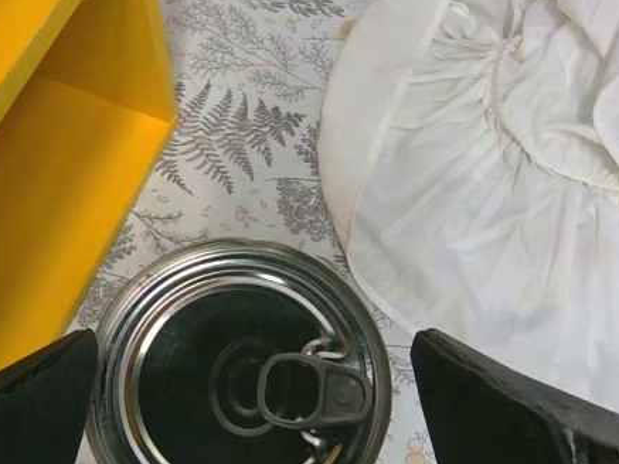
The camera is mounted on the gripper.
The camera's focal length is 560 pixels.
Please verify whether the lens is less than 20 centimetres from point (606, 123). Write 1 for yes and 0 for no.

0

Figure out whether point (327, 47) or point (523, 338) is nearer the camera. Answer in a sentence.

Point (523, 338) is nearer the lens.

how far between point (606, 123) and point (146, 320)
Report lengths in cm. Tell me briefly.

About 40.4 centimetres apart.

Which object has the greater depth, point (503, 65) or point (305, 415)? Answer in a sentence.

The more distant is point (503, 65).

Which of point (38, 55) or point (146, 320) is the shorter distance from the camera? Answer in a sentence.

That's point (146, 320).

